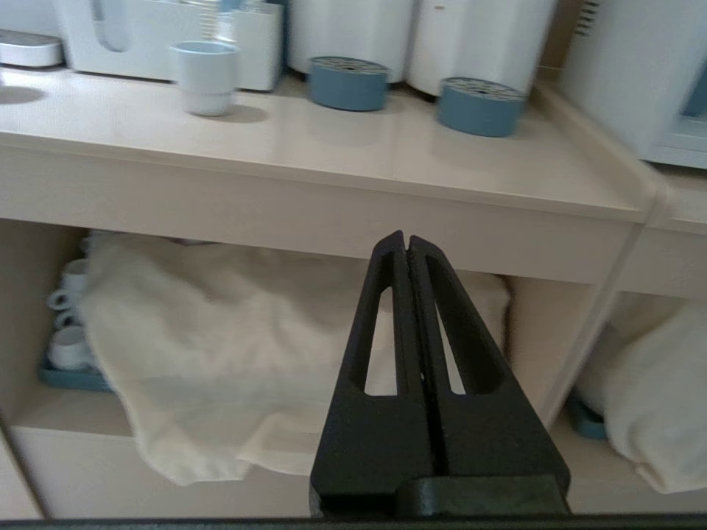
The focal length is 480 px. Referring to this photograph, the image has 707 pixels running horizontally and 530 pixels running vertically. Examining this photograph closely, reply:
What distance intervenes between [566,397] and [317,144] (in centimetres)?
71.1

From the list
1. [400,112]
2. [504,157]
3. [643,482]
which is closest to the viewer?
[504,157]

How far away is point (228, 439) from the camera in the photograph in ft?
2.58

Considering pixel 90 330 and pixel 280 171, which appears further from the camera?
pixel 90 330

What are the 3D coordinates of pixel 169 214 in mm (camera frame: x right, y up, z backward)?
(-204, 56, -535)

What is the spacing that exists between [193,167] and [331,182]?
0.468 ft

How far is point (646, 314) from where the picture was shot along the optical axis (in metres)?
0.76

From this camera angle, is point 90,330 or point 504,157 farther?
point 90,330

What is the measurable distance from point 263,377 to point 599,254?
538 mm

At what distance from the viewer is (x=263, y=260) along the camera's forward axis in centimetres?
82.1

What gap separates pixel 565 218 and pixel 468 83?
11.69 inches

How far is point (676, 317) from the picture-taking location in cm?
72.2

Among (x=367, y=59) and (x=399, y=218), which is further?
(x=367, y=59)

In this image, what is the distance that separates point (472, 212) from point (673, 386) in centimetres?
54.7

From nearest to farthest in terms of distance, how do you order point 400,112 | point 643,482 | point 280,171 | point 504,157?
point 280,171
point 504,157
point 400,112
point 643,482

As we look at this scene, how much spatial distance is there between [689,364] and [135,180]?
85.5 centimetres

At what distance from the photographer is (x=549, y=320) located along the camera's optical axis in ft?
2.26

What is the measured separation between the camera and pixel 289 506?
0.86 meters

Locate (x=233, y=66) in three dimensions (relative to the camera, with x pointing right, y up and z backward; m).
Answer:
(-0.144, 0.238, -0.576)

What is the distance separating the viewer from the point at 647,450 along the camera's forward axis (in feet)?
2.65

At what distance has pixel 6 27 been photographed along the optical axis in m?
0.73

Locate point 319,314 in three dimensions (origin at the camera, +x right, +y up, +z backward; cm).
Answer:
(-5.4, -7.8, -76.4)

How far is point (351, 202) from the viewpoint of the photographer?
515 millimetres
